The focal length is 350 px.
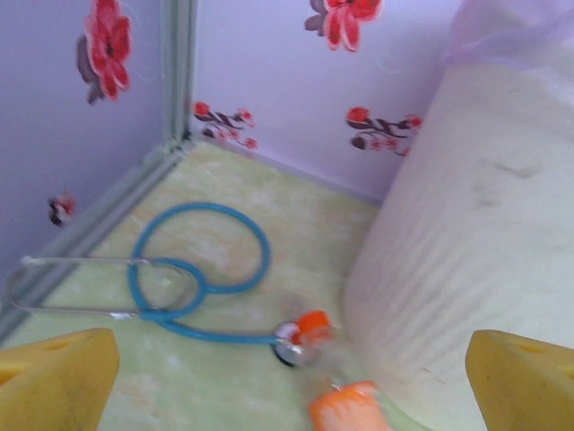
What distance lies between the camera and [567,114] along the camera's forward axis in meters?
0.140

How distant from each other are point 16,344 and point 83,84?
0.838 feet

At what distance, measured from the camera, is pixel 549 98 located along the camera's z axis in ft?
0.476

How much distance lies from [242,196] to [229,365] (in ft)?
0.743

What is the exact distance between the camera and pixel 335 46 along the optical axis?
0.440 meters

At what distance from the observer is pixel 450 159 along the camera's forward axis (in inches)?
8.17

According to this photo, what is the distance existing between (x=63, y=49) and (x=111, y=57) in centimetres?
6.8

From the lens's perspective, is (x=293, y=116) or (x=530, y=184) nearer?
(x=530, y=184)

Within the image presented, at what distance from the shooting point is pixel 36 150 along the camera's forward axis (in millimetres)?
339

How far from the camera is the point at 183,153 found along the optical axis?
1.744ft

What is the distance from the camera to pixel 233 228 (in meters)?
0.431

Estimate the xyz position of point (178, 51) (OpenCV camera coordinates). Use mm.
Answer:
(-149, -223, 478)

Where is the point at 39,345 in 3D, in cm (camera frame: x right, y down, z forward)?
(-5.6, 3.0, 7.9)

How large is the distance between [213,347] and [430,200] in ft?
0.753

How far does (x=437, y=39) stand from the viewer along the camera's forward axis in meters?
0.404

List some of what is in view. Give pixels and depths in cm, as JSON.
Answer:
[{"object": "blue stethoscope", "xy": [197, 277], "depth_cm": 35.4}, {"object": "bin wall", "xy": [466, 242], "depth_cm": 20.0}, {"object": "orange-capped bottle", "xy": [345, 409], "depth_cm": 25.9}]

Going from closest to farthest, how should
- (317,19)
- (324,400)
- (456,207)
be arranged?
(456,207) < (324,400) < (317,19)

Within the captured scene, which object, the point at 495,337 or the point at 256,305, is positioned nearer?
the point at 495,337
